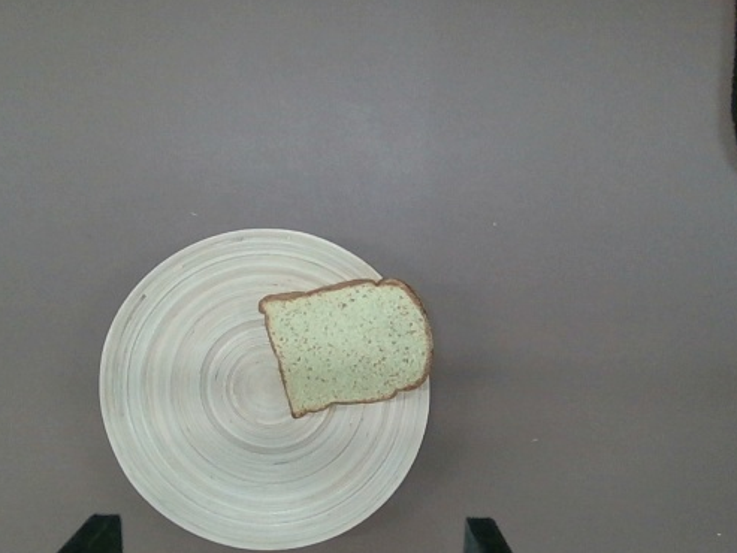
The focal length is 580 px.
> Quick one: depth of the point at x=604, y=490? In inches, please. A rough figure will do. Number only.
22
> Distance of the point at x=456, y=272 from the lens? In inches, please. A rough figure will do. Number only.
22
> What is the direct line distance between the point at x=213, y=199 and the point at x=515, y=157? In inches, please. A rough figure will do. Number only.
11
